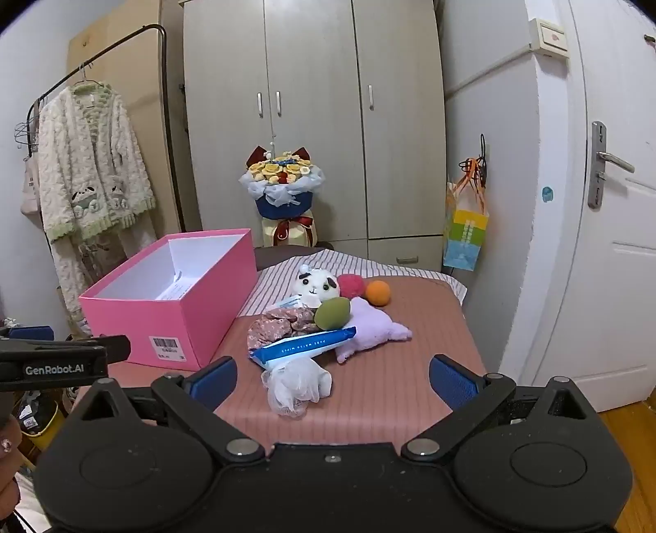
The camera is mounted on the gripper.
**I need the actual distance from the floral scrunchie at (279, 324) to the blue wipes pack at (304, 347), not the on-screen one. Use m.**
0.064 m.

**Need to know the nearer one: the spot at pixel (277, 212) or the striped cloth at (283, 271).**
The striped cloth at (283, 271).

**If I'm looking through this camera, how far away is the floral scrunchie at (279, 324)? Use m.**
0.390 m.

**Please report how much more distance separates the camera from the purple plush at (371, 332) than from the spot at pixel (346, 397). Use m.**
0.062 m.

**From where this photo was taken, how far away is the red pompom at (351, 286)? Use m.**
0.491 m.

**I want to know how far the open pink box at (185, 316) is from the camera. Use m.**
0.329 m.

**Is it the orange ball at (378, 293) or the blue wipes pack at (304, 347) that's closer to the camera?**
The blue wipes pack.

